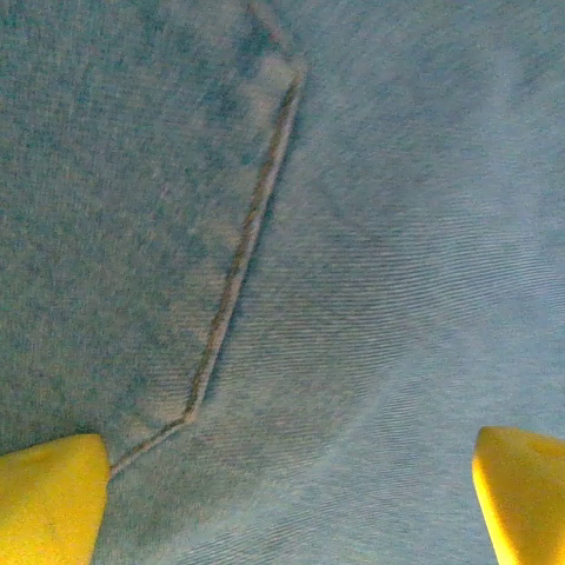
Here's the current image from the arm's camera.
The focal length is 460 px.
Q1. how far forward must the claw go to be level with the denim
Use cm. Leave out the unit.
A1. 6.0

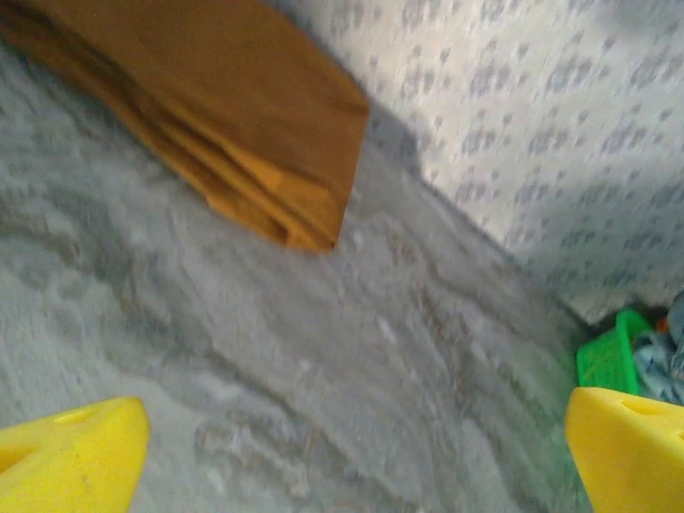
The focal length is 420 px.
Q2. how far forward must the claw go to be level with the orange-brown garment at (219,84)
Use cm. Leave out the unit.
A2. 35.2

